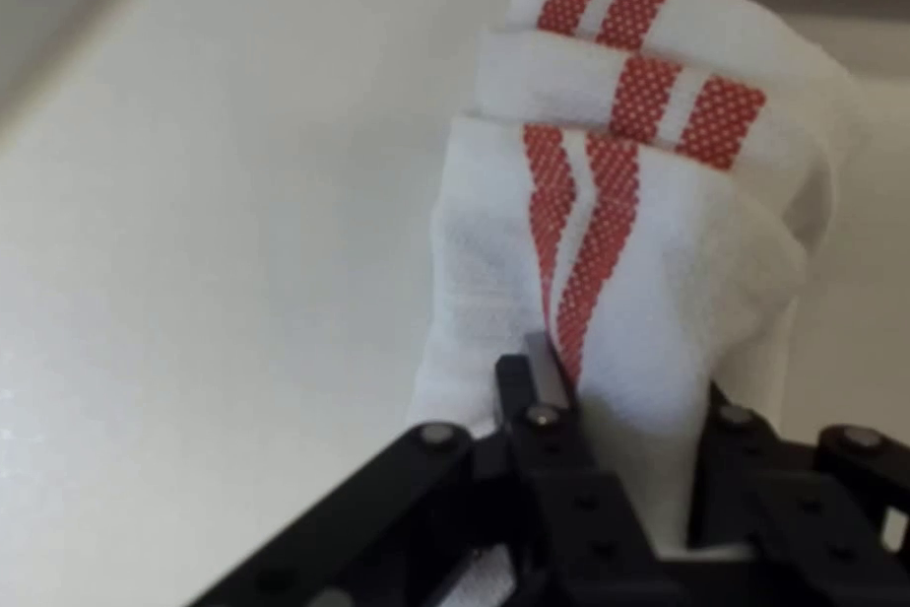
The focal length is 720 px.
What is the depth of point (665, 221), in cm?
13.6
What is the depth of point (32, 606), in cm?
22.4
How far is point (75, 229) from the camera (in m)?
0.214
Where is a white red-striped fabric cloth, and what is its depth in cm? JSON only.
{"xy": [652, 140], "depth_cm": 14.6}
